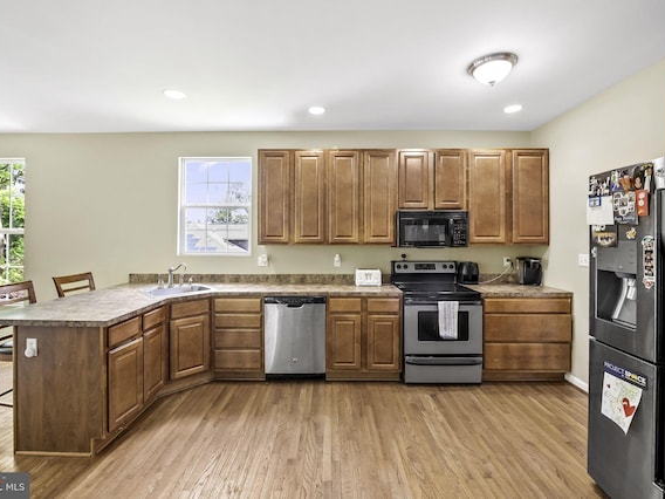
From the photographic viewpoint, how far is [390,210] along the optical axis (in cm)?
355

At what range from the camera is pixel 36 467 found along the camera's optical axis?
6.42 ft

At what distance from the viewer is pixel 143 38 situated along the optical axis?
2.05 meters

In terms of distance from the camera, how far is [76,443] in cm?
207

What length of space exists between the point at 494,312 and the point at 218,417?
8.67 feet

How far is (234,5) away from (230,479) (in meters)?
2.63

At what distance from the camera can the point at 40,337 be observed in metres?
2.05

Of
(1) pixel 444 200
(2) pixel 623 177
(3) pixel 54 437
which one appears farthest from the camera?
(1) pixel 444 200

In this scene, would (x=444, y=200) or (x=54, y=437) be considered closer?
(x=54, y=437)

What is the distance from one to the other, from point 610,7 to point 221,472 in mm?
3400

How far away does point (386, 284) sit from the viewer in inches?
149

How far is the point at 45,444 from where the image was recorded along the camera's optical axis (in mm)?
2068

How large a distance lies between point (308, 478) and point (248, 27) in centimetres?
266

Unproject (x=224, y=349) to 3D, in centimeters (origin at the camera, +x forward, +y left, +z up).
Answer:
(321, 106, -98)

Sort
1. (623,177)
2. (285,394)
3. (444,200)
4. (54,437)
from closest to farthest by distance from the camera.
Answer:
(623,177), (54,437), (285,394), (444,200)

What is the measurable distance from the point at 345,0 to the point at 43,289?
443cm

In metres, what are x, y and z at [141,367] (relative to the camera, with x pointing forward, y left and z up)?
(2.47, 1.45, -0.89)

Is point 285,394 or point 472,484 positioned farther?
point 285,394

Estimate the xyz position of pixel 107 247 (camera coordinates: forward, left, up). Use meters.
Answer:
(3.84, 2.66, 0.02)

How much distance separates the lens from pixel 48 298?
3.80m

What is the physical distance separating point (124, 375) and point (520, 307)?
341 cm

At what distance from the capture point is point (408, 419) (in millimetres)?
2581
